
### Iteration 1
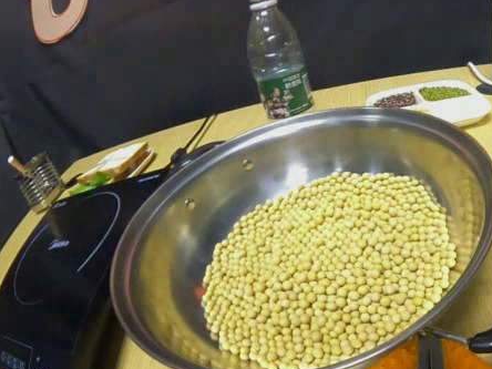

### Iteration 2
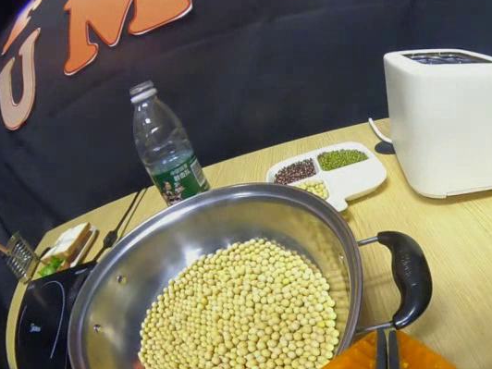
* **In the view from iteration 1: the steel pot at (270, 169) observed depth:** 312 millimetres.
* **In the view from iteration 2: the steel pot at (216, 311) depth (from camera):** 234 millimetres.
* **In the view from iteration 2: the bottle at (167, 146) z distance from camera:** 317 millimetres.
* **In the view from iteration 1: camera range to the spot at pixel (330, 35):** 633 millimetres.
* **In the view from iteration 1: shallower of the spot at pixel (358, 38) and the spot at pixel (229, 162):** The spot at pixel (229, 162).
